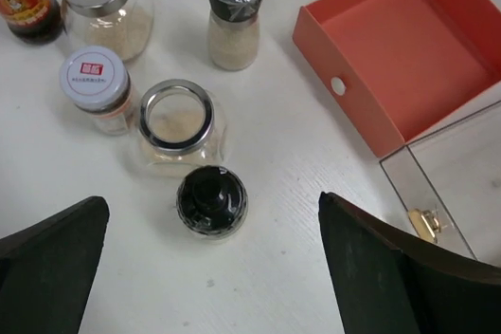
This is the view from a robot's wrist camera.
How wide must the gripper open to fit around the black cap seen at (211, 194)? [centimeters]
5.6
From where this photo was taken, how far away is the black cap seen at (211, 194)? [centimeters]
28.9
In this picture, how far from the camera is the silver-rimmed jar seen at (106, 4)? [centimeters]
36.0
